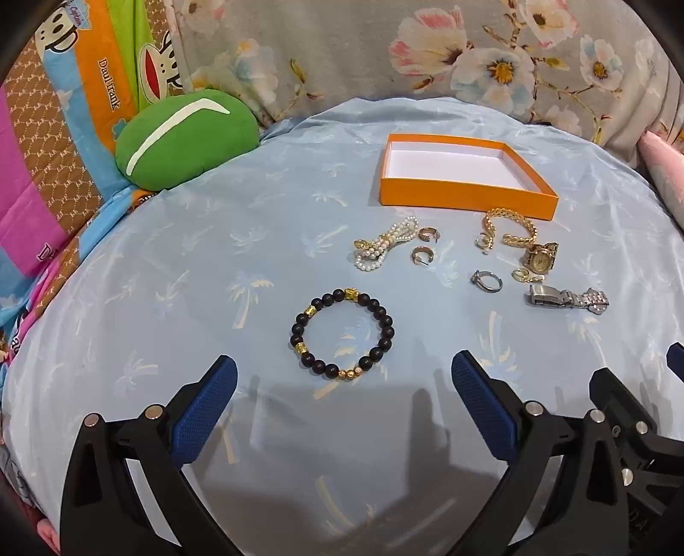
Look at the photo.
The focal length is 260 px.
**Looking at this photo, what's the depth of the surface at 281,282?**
The camera depth at the surface at 281,282 is 20.2 cm.

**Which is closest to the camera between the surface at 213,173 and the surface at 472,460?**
Checking the surface at 213,173 against the surface at 472,460, the one with less depth is the surface at 472,460.

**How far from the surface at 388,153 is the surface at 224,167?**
The surface at 388,153 lies at a distance from the surface at 224,167 of about 31.9 cm.

